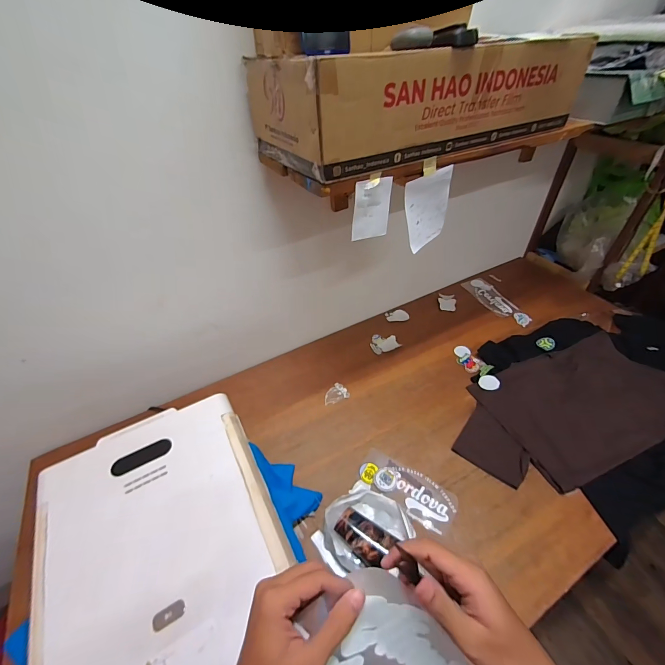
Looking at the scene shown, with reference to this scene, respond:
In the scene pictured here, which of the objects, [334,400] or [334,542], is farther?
[334,400]

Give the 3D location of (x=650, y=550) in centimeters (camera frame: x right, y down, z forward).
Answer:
(132.5, 90.9, 135.5)

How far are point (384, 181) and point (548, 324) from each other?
3.129 feet

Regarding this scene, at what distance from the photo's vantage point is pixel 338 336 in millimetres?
1205

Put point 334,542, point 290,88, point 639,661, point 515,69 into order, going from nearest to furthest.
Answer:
point 290,88 < point 515,69 < point 334,542 < point 639,661

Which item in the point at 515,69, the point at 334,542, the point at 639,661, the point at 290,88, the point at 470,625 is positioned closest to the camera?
the point at 470,625

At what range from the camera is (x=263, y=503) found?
2.105 ft

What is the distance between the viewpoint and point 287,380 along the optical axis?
3.632ft

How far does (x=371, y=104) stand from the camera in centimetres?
48.3

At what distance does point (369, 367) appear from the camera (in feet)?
3.643

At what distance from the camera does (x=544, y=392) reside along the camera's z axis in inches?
37.09

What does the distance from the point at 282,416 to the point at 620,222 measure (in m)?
1.443

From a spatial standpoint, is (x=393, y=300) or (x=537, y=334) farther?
(x=393, y=300)

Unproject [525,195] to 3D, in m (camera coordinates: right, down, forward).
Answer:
(0.826, -0.587, 1.392)

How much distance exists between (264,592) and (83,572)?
0.507 metres

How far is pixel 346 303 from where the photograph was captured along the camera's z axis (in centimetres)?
128.9

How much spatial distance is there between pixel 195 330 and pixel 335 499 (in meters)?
0.688

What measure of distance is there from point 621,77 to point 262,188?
2.898ft

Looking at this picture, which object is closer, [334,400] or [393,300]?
[334,400]

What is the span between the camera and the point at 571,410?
0.923 metres

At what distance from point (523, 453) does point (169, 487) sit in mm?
861

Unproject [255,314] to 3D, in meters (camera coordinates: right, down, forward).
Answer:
(-0.275, -0.064, 1.163)

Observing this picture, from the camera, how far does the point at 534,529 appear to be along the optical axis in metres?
0.757
